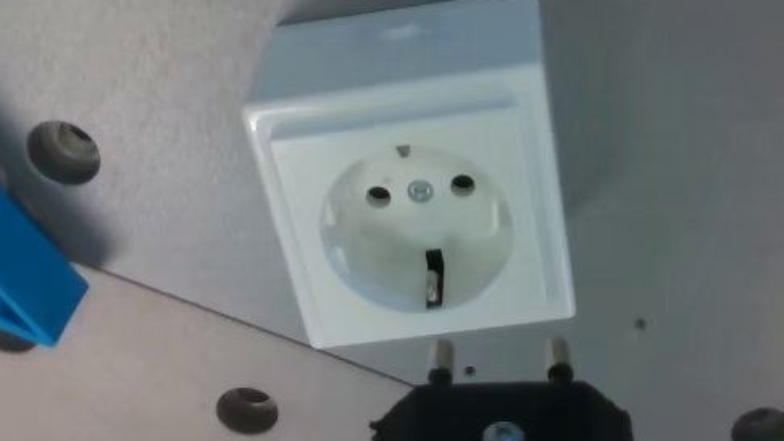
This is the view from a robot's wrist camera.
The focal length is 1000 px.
the white socket width estimate (metres): 0.06
depth at the white socket (metres): 0.19
